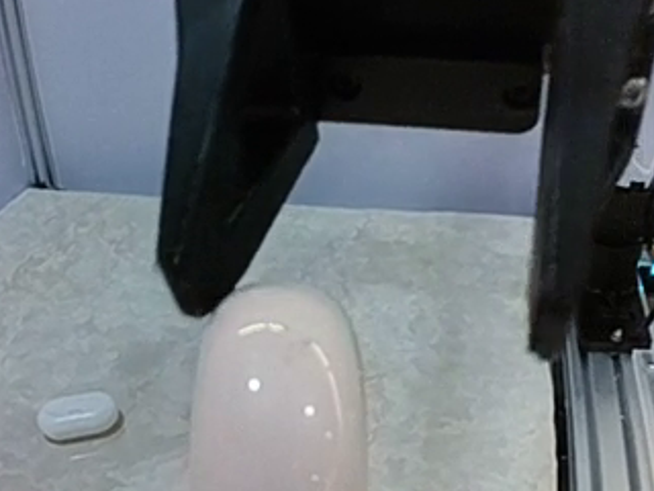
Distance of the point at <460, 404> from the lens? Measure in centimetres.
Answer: Depth: 55.4 centimetres.
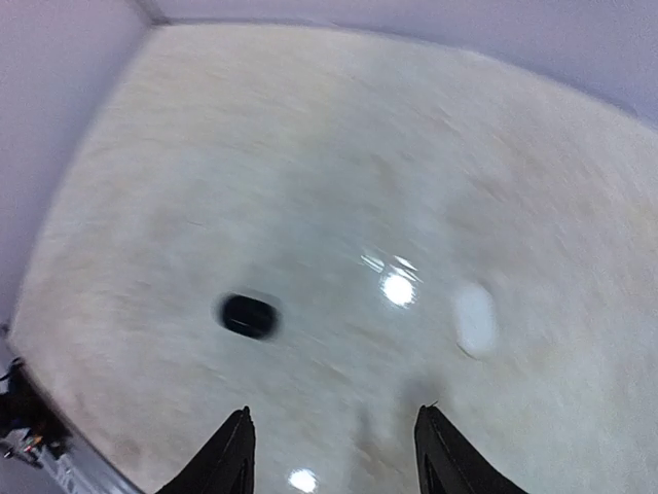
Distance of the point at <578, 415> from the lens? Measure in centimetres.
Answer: Depth: 26.9 centimetres.
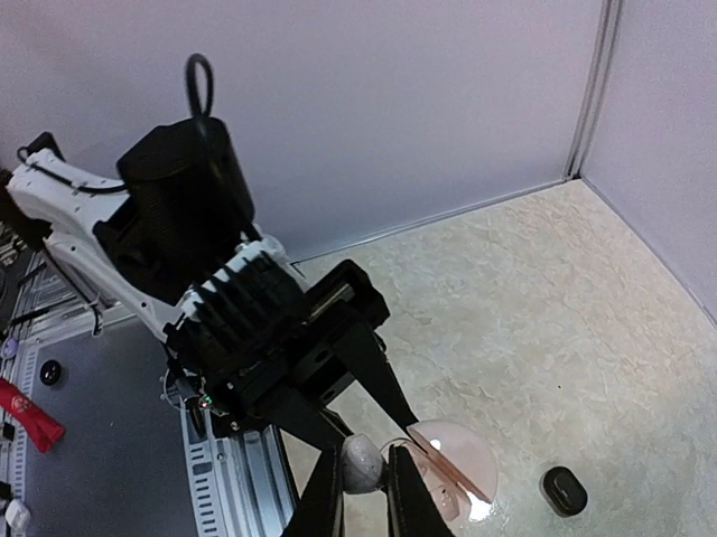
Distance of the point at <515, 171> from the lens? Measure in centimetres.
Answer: Depth: 71.6 centimetres.
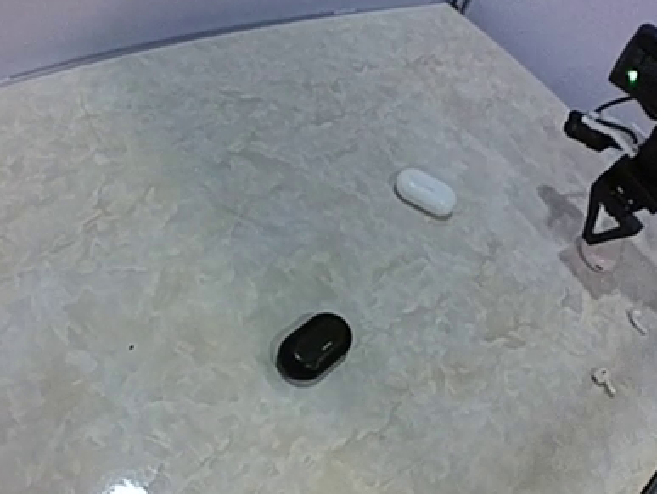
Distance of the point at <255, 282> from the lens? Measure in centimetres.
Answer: Depth: 48.5 centimetres.
